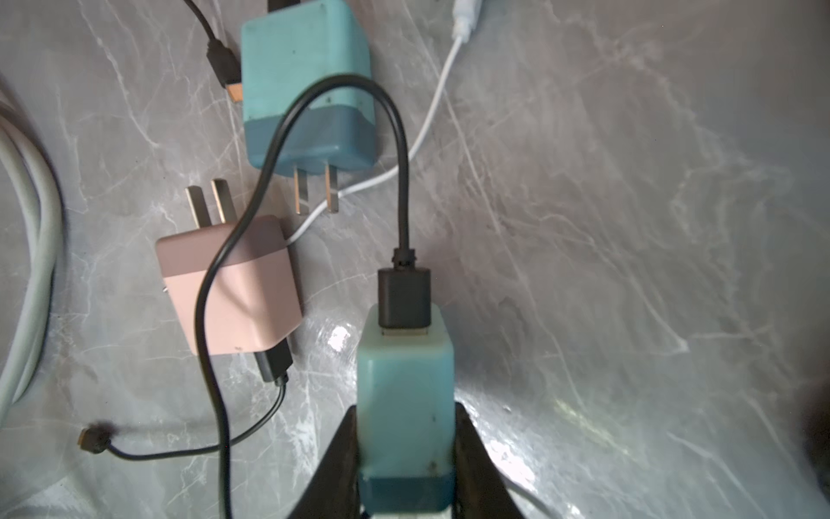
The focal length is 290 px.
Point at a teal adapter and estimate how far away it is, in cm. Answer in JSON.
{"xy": [404, 359], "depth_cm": 7.4}
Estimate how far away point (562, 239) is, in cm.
10.0
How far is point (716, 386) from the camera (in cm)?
9.3
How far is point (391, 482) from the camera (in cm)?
7.6
